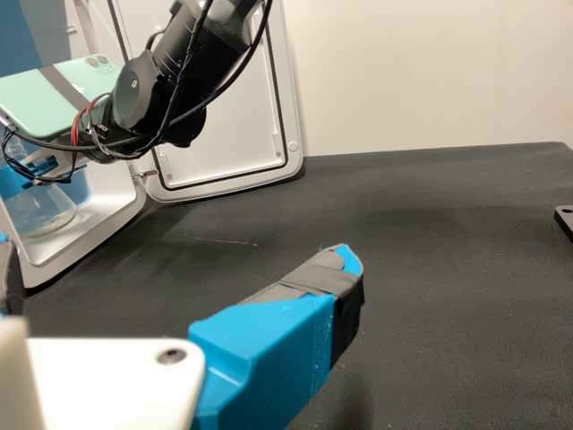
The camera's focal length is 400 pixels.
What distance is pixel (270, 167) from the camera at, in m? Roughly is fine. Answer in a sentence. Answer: The camera is separated from pixel (270, 167) by 0.64 m.
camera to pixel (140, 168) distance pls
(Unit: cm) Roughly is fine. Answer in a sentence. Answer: In this image, the depth of pixel (140, 168) is roughly 61 cm.
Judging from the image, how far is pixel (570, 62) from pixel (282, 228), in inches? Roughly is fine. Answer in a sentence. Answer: A straight line from pixel (570, 62) to pixel (282, 228) would be 20 in long.
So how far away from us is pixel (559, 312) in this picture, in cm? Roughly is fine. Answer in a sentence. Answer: Looking through the camera, pixel (559, 312) is about 30 cm away.
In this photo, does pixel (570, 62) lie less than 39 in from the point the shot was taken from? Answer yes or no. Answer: yes
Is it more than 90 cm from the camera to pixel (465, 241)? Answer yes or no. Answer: no
